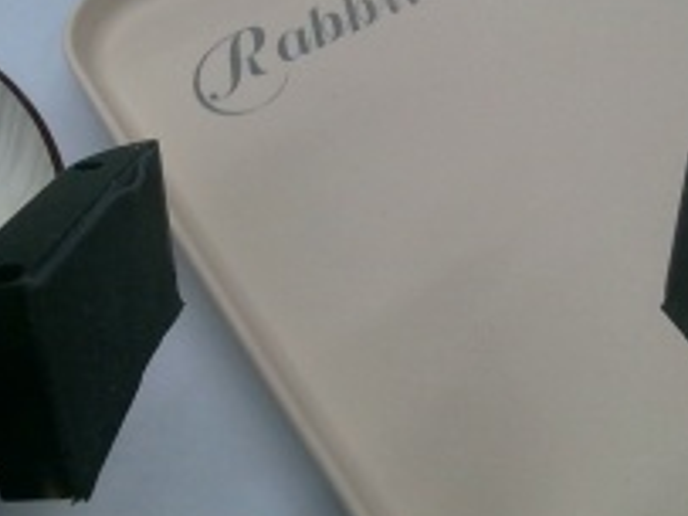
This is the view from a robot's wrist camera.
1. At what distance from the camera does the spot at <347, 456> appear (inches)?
about 6.8 inches
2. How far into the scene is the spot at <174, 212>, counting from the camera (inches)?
about 8.0 inches
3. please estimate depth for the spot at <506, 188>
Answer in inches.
about 8.2 inches
